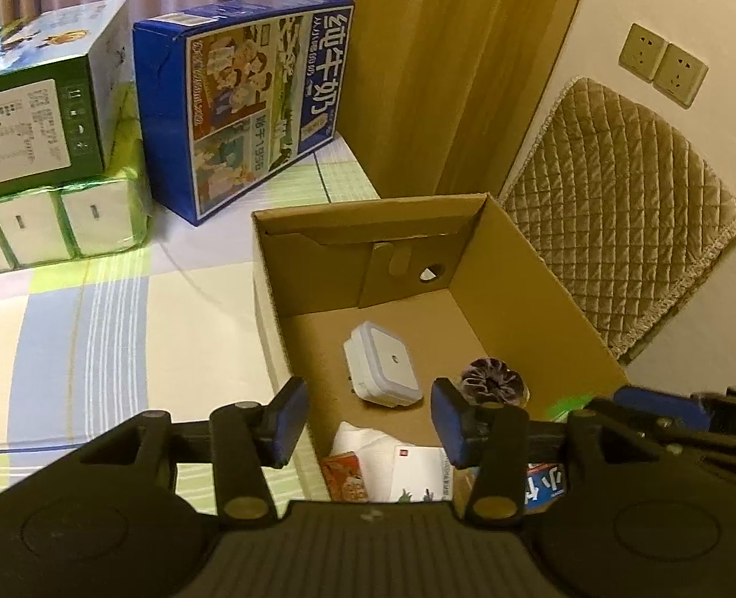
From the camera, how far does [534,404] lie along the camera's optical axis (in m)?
0.356

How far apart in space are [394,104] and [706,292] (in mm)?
634

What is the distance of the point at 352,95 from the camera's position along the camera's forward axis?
63.0cm

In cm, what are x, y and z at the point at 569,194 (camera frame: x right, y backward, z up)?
(37.5, -71.3, 19.2)

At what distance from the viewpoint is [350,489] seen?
0.272 metres

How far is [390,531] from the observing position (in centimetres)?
5.7

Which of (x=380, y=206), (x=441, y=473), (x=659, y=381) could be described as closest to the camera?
(x=441, y=473)

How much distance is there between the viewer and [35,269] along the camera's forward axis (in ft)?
1.211

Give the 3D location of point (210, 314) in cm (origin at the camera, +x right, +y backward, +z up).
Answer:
(-15.2, -38.9, -1.5)

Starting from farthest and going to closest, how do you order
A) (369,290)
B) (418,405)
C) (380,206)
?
(369,290) → (418,405) → (380,206)

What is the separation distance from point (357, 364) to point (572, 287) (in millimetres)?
564

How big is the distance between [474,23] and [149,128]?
0.547 m

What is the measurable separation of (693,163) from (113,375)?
2.590 ft

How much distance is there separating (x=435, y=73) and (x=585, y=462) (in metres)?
0.725

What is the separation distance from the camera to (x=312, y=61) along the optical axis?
0.468m

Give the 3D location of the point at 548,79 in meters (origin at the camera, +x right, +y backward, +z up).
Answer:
(0.382, -0.756, 0.462)

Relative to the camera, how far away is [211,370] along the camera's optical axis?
352mm

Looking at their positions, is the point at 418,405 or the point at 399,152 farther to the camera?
the point at 399,152

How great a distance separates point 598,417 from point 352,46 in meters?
0.632

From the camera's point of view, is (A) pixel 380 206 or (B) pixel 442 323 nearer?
(A) pixel 380 206

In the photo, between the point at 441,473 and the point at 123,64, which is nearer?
the point at 441,473

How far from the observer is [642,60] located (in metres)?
0.546

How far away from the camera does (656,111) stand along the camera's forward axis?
559 mm
